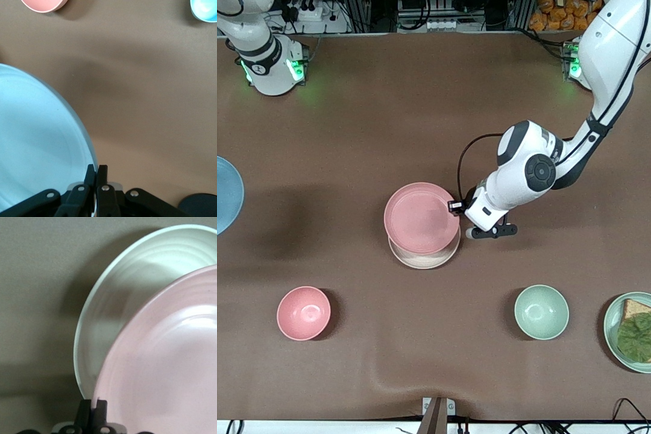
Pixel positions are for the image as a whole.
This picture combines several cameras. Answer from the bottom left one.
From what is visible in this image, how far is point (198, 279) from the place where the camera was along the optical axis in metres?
0.160

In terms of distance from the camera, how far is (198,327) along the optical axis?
0.580 ft

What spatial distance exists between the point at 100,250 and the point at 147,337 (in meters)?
0.078

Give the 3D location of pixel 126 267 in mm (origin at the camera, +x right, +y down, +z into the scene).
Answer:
(15, -45, 184)

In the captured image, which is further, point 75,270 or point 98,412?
point 75,270

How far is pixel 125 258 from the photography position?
0.178m

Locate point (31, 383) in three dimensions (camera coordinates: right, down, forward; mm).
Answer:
(-65, 49, 192)

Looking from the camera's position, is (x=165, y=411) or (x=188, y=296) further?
(x=165, y=411)

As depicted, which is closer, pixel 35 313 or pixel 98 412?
pixel 98 412

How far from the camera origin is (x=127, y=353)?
0.523ft

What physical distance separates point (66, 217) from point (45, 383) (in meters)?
0.133

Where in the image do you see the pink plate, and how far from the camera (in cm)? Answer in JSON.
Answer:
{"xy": [201, 367], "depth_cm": 19.1}

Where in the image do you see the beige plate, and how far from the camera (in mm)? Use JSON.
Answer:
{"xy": [118, 296], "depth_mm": 190}

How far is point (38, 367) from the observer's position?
0.624ft

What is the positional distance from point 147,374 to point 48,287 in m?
0.100

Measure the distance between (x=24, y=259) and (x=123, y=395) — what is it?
0.121 meters

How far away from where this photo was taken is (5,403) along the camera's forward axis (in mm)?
188

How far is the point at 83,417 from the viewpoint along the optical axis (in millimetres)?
134

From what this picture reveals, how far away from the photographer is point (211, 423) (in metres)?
0.212
